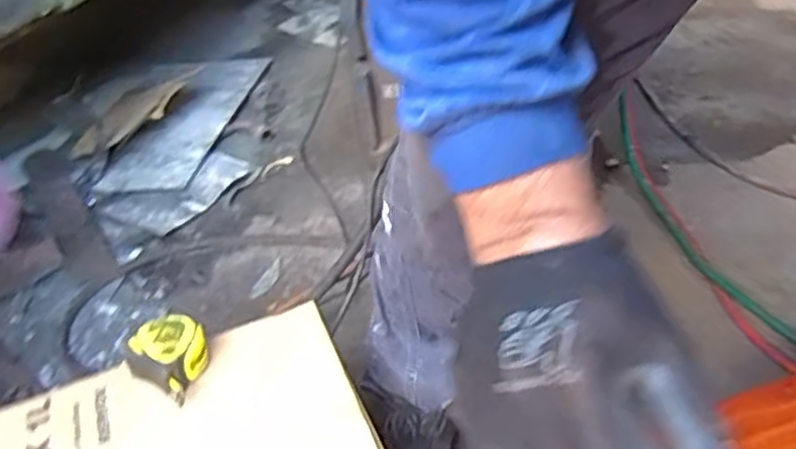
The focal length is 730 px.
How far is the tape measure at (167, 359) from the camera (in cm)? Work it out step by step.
Opposite edges: (136, 329), (203, 372)
Physical span: about 7.4 cm
Span in the image = sqrt((203 - 136)^2 + (372 - 329)^2) = 80 px
Depth = focal length * physical span / span in the image = 730 * 7.4 / 80 = 67.5 cm
